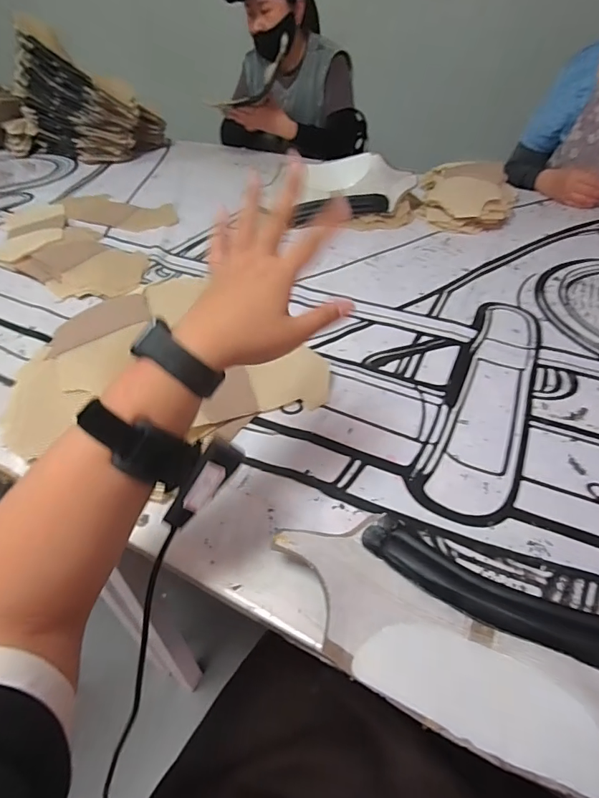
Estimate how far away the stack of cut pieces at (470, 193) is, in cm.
101.2
